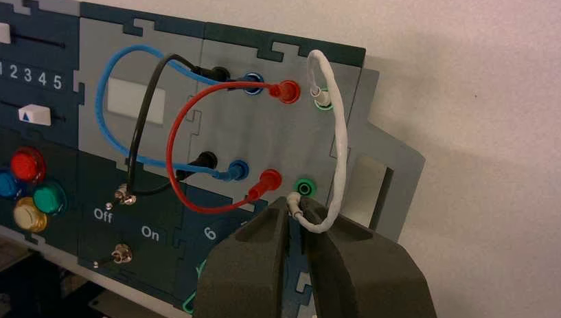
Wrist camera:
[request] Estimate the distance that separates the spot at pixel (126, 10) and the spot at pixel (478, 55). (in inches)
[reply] ~10.3 in
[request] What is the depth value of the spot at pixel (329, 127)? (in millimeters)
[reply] 177 mm or so.
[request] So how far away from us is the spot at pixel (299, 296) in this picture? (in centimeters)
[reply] Somewhere near 20.8 cm.
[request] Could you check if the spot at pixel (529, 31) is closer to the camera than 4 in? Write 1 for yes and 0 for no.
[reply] 0
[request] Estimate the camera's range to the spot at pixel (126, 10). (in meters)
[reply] Depth: 0.197 m.
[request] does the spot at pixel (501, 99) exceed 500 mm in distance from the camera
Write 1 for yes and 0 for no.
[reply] 0
